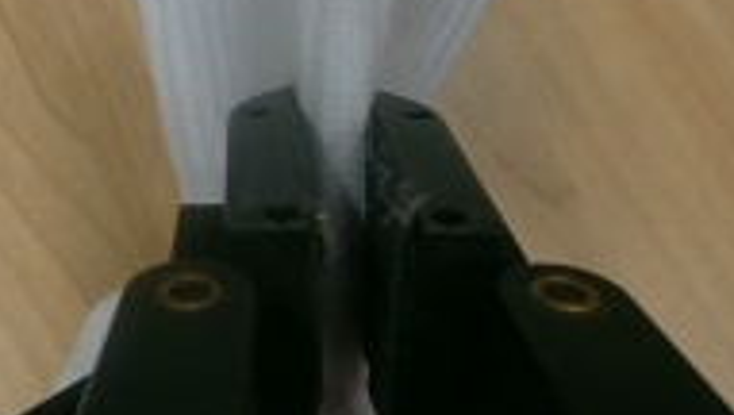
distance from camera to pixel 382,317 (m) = 0.086
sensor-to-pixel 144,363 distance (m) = 0.063
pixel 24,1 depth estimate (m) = 0.181
